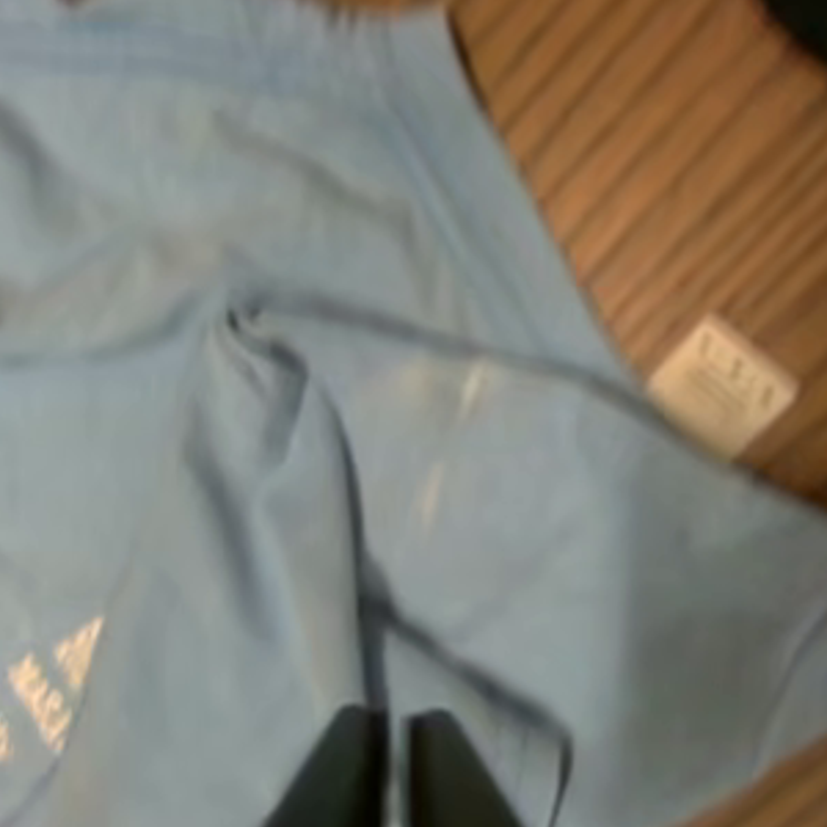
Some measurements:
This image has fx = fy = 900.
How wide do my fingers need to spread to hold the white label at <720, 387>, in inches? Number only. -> 1.0
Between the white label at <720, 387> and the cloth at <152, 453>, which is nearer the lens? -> white label
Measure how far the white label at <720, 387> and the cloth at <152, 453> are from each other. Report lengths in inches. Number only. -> 5.9
